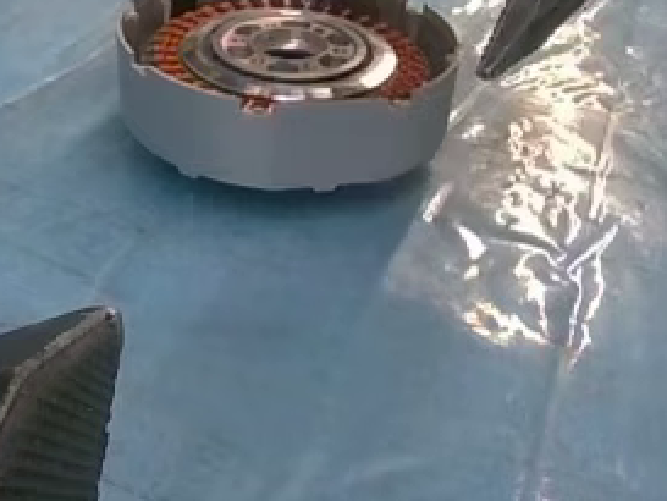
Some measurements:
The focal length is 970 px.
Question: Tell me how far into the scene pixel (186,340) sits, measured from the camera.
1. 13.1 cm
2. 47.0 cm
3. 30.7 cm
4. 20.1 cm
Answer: 4

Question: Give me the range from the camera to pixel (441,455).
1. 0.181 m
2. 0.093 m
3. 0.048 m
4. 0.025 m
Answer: 1

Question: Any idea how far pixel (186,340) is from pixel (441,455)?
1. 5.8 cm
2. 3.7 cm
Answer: 1

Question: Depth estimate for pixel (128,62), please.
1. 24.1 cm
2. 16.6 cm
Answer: 1

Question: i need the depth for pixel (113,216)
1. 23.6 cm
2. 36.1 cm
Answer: 1

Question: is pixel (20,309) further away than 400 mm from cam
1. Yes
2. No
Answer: 2

